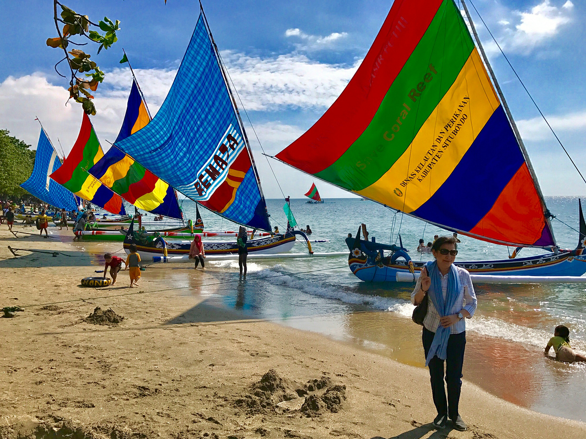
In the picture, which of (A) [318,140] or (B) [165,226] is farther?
(B) [165,226]

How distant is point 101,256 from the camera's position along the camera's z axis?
791 inches

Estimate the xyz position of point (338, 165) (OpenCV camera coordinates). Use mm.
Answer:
(1407, -1682, 12997)

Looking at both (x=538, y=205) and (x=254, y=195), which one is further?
(x=254, y=195)

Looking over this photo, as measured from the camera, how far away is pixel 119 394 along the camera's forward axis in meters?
4.49

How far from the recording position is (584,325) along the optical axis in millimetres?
9992

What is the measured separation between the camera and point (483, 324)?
9468 mm

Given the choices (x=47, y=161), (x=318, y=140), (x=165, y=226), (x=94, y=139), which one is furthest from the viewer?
(x=165, y=226)

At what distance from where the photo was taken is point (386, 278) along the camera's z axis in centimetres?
1393

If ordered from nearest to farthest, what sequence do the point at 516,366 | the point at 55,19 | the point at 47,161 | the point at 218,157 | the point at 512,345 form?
the point at 55,19 < the point at 516,366 < the point at 512,345 < the point at 218,157 < the point at 47,161

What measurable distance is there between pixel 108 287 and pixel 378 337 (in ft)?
25.8

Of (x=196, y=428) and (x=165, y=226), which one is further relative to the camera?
(x=165, y=226)

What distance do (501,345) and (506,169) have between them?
502 centimetres

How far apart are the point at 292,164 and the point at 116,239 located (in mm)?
19063

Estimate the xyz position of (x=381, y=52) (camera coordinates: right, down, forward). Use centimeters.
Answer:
(245, -465, 1159)

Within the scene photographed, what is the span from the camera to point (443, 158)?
11365 millimetres

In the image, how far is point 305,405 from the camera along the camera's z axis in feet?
14.5

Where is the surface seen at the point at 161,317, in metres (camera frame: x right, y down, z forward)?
(-2.71, 2.03, 8.62)

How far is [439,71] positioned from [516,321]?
6.63m

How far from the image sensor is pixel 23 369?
16.6 ft

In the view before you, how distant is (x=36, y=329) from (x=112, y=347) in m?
1.74

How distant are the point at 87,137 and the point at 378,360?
96.4 feet

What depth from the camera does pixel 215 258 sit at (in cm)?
1924
